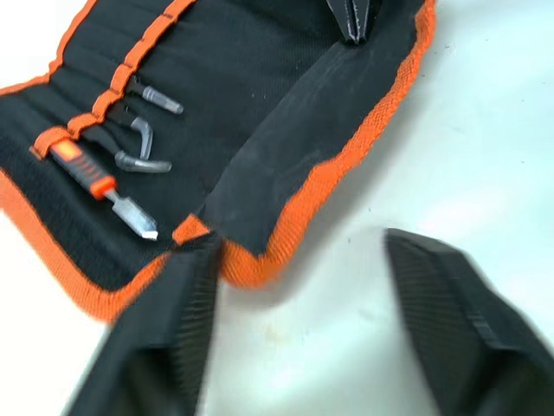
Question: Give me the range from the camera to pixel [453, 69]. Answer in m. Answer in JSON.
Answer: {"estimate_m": 0.121}

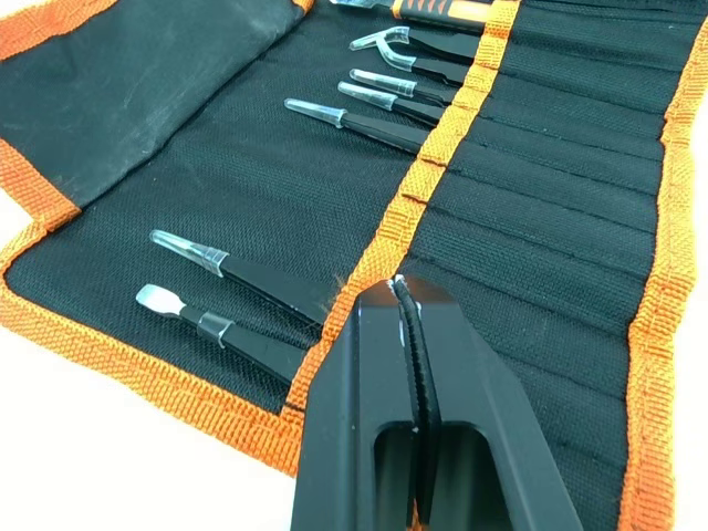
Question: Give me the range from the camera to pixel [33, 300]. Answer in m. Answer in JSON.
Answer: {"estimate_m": 0.115}

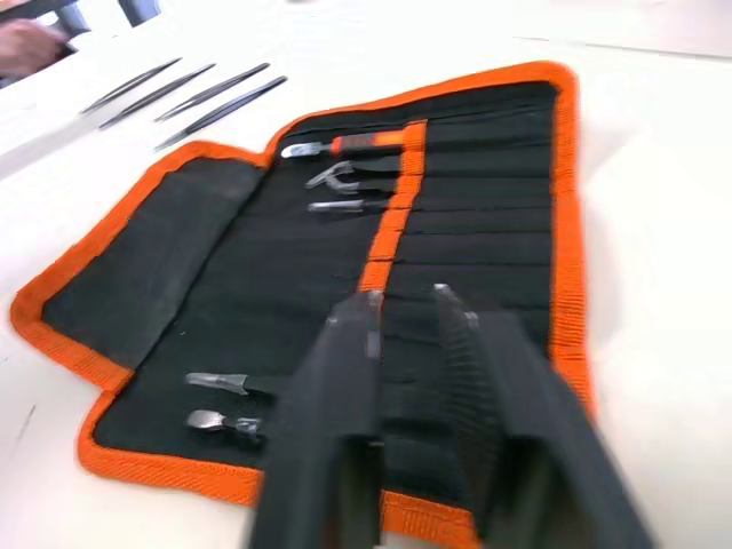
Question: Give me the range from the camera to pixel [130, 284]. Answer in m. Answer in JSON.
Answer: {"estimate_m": 0.198}

